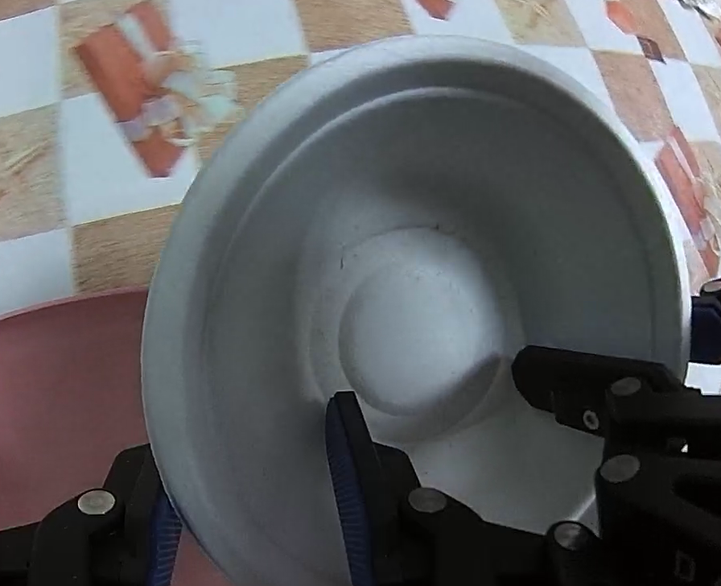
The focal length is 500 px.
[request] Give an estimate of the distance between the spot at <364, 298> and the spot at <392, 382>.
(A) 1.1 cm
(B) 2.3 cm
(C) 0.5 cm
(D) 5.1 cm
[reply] B
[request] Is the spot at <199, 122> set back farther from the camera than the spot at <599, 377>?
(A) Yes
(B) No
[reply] A
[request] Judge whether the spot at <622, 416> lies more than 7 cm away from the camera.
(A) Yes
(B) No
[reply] A
